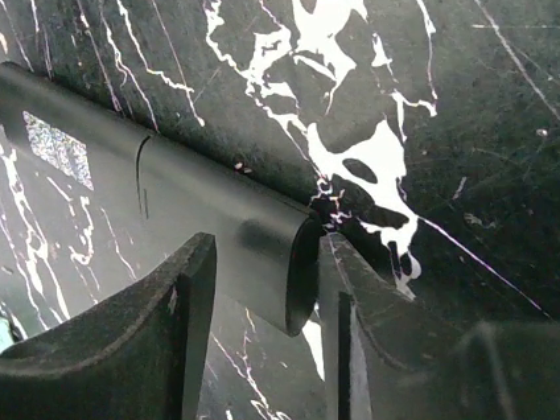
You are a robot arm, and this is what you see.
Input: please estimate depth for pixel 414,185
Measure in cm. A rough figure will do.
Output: 13 cm
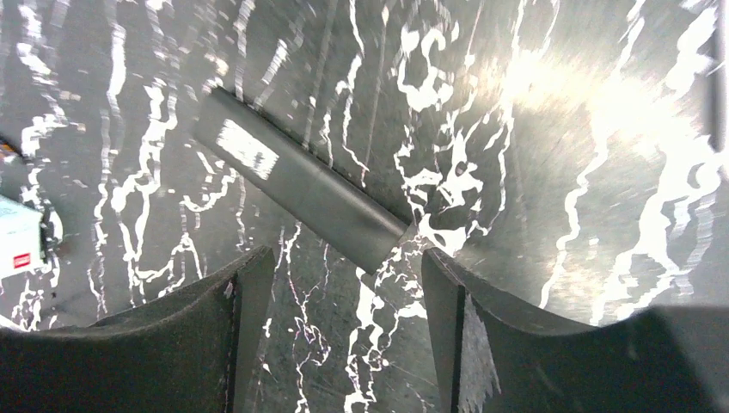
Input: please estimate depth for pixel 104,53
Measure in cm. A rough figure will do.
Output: 27 cm
